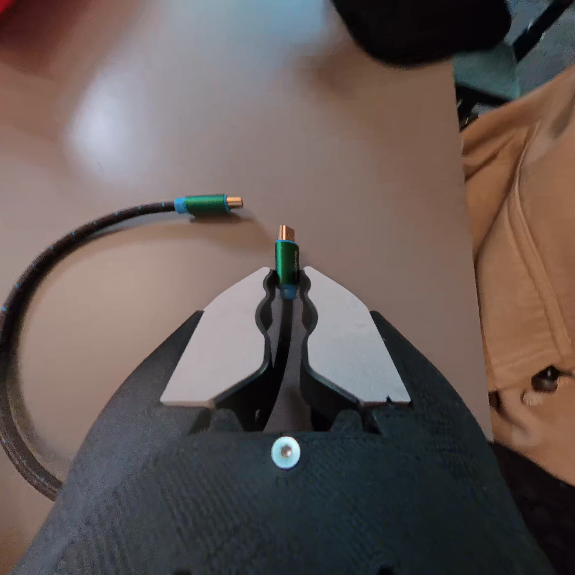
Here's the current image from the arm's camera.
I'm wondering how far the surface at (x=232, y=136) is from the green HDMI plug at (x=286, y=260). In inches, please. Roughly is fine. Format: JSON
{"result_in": 5}
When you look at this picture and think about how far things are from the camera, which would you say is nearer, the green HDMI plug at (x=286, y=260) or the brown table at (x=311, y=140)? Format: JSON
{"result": "green HDMI plug"}
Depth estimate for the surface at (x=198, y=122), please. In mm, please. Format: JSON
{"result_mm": 179}
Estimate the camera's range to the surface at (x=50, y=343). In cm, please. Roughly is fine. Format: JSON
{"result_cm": 14}
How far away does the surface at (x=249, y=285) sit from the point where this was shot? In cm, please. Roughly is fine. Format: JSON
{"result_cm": 11}
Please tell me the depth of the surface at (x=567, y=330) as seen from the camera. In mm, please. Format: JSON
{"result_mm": 163}
